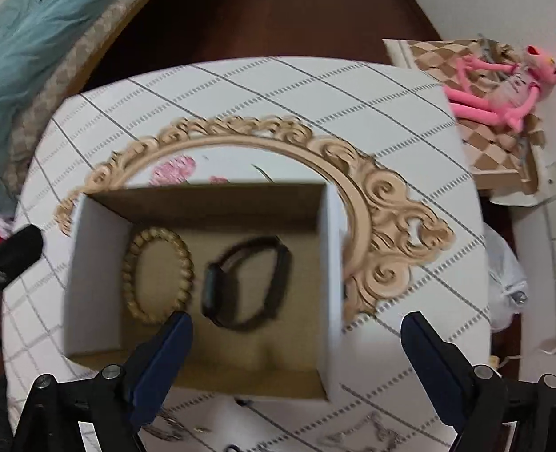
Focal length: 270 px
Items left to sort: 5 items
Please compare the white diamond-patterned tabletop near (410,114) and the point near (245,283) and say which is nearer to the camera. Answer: the point near (245,283)
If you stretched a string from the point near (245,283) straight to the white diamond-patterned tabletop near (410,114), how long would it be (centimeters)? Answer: approximately 23.1 cm
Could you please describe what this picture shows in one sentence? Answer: An open box with a beaded bracelet and a black band inside sits on a white diamond-patterned surface with a tan scroll design, with dark gripper fingers in the foreground.
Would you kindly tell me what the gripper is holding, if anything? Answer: It isn't holding anything.
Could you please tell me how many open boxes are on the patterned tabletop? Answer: There is one open box on the tabletop.
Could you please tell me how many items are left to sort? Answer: There are 5 items left to sort.
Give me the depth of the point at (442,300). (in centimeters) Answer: approximately 18.9 cm
